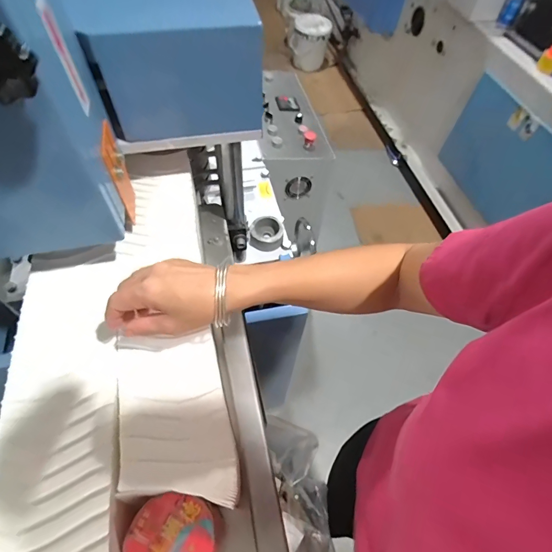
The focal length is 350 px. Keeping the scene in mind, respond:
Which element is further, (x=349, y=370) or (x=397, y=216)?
(x=397, y=216)

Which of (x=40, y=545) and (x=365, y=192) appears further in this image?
(x=365, y=192)

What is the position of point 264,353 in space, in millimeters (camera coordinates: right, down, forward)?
(-44, 305, 1390)

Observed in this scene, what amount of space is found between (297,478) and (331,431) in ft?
2.603

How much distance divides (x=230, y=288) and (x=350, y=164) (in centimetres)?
178.8

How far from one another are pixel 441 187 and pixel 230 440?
180.4cm

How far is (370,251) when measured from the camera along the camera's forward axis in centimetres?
39.6

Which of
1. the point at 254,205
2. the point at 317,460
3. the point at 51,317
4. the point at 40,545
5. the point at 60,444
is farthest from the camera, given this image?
the point at 317,460

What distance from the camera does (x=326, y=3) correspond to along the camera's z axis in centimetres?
234.4

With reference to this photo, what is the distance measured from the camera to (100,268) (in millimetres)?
477

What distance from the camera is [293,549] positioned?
1.850 ft

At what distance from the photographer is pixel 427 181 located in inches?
72.31

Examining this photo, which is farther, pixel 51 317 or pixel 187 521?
pixel 51 317

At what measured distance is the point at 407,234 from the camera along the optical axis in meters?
2.179

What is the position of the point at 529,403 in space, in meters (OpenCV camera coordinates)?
(0.134, 0.067, 0.185)

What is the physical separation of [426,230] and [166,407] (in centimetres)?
212.7

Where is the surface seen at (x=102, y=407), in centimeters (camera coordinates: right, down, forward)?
(-18.3, 13.8, 37.2)

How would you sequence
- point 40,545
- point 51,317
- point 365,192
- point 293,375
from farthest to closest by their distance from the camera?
1. point 365,192
2. point 293,375
3. point 51,317
4. point 40,545

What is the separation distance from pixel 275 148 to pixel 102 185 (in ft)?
2.408

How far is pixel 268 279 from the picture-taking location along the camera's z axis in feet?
1.164

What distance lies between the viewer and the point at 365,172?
2.002m

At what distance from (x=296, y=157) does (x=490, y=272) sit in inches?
34.54

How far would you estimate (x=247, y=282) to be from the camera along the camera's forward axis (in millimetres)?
346
